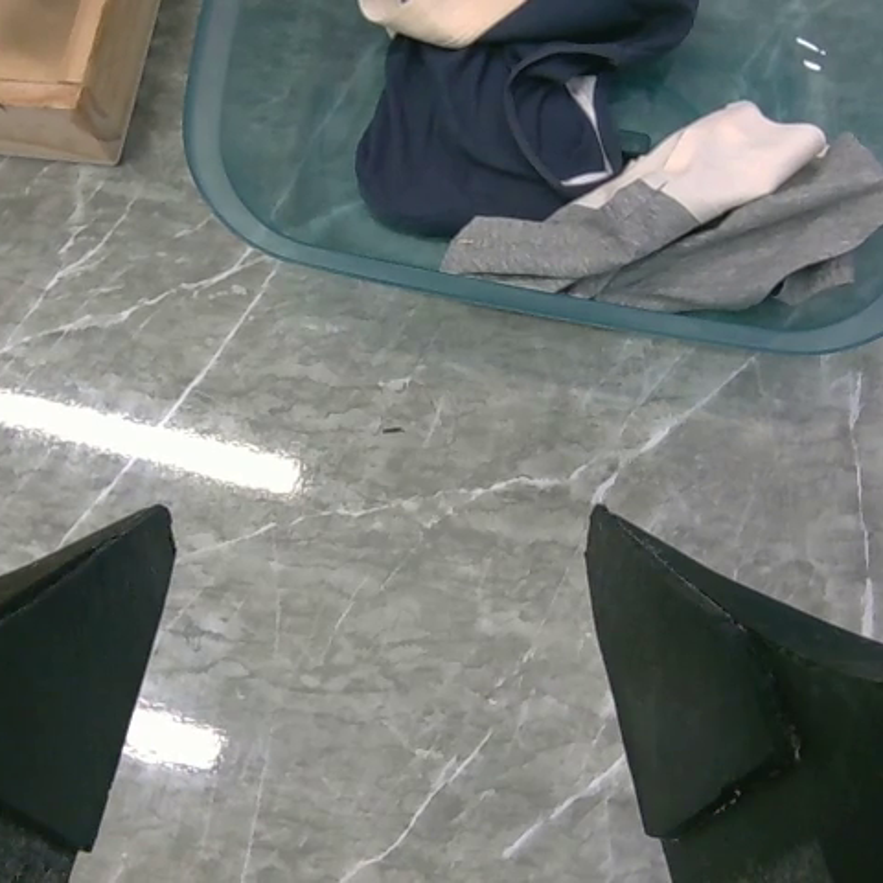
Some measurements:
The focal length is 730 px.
Q1. does the wooden tray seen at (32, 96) fall within 90 centimeters of gripper tips
A1. yes

Q2. Determine whether the blue bin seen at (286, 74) is within 23 centimeters of the end-effector fingertips.
A2. no

